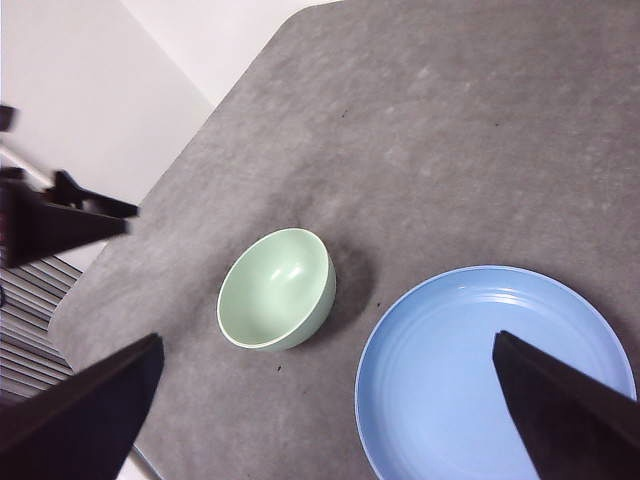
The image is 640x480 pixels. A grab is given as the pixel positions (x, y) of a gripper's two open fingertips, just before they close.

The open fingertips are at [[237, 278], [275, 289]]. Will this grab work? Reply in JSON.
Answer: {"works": true}

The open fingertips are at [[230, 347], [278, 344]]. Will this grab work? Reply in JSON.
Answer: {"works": false, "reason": "slips"}

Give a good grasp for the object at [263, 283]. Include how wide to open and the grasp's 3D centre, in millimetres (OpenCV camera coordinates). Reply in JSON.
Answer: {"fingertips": [[220, 339], [265, 322]], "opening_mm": 60, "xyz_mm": [-92, 100, 485]}

